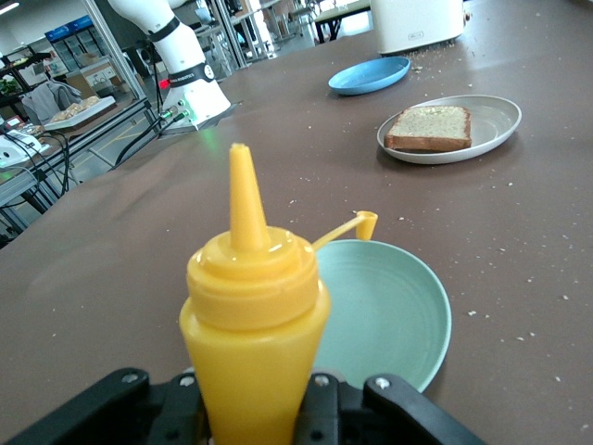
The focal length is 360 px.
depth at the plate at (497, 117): 528 mm
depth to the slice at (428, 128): 519 mm
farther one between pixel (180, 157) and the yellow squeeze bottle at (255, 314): pixel (180, 157)
